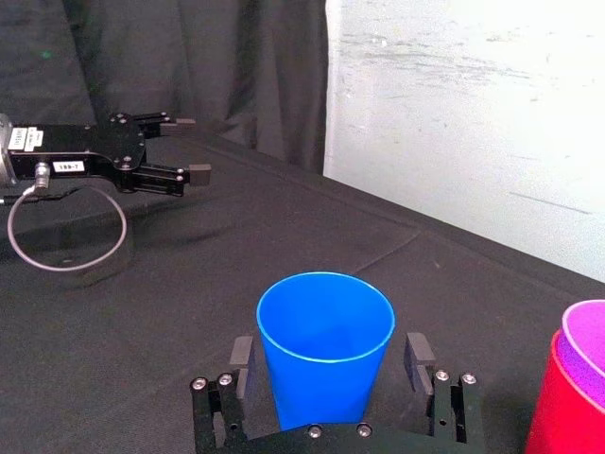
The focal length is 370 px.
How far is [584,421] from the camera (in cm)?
13.7

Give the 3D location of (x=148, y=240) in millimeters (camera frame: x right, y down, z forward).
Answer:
(-165, 8, 388)

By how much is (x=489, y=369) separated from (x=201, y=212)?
0.342m

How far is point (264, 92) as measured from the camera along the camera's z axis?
83.8cm

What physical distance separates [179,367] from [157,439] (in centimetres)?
5.0

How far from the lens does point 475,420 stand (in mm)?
134

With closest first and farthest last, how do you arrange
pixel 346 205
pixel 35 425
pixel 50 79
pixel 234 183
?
1. pixel 35 425
2. pixel 346 205
3. pixel 234 183
4. pixel 50 79

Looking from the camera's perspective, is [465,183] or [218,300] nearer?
[218,300]

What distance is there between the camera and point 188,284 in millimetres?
325

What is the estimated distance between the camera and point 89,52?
0.644 m

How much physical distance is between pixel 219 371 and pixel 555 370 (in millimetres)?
186

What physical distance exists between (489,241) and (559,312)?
11.5 cm

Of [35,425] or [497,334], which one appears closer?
[35,425]

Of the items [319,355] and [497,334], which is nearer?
[319,355]

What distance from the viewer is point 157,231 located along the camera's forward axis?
40.8 cm

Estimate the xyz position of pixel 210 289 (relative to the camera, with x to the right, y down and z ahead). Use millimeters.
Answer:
(-82, 49, 319)

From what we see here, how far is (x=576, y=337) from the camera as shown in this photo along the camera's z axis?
0.546 feet

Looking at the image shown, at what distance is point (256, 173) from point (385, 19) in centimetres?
42.5

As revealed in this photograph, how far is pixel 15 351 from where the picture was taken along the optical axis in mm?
253

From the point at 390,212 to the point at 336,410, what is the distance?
0.325 m

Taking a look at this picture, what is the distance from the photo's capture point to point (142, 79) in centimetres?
70.8

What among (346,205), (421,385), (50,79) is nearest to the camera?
(421,385)

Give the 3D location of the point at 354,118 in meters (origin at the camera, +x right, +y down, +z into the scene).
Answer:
(0.109, -0.261, 0.850)
